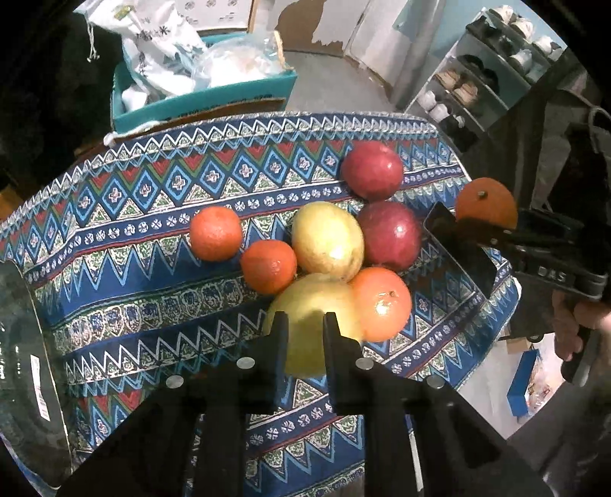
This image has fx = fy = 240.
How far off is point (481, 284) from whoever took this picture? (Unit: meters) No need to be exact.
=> Depth: 0.27 m.
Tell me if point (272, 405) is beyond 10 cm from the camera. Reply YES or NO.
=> NO
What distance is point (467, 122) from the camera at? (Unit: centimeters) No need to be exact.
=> 71 cm, roughly.
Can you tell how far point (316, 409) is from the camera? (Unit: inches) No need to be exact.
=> Looks like 7 in.
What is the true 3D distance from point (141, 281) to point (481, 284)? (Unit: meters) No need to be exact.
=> Looks like 0.42 m.
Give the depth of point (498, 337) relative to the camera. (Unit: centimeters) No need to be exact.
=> About 24 cm from the camera.
